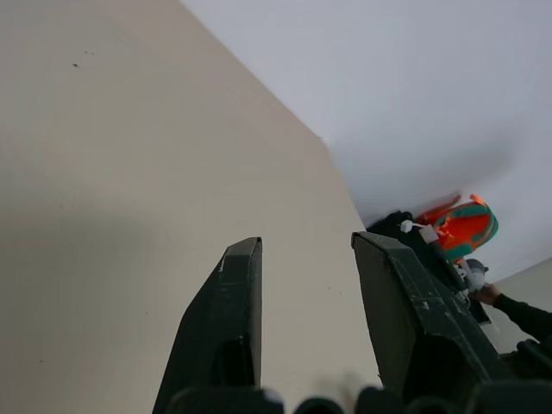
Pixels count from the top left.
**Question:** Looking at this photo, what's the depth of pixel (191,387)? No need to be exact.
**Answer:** From the viewpoint of this photo, pixel (191,387) is 6 cm away.

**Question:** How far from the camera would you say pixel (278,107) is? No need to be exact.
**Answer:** The range from the camera to pixel (278,107) is 64 cm.

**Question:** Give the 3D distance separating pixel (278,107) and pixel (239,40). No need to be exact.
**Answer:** Taking depth into account, pixel (278,107) and pixel (239,40) are 14 cm apart.

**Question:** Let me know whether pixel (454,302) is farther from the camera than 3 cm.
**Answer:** yes

